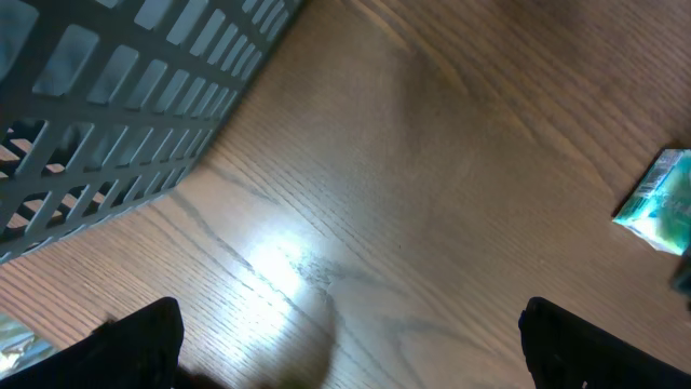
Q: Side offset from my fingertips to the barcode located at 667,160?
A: right: 27.2 cm
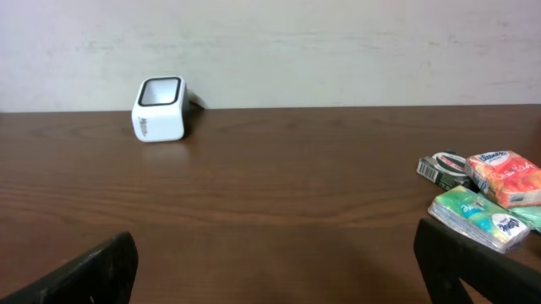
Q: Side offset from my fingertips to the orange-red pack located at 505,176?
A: right: 26.3 cm
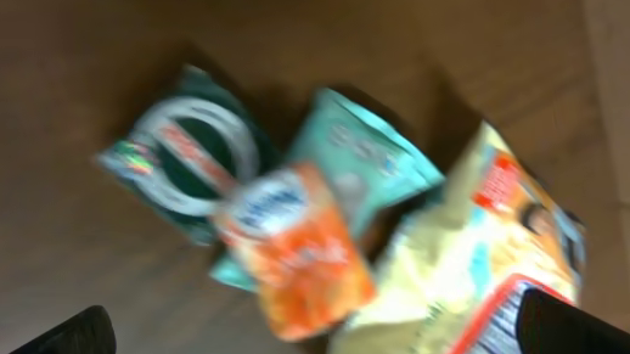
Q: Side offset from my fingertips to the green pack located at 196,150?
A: left: 5.1 cm
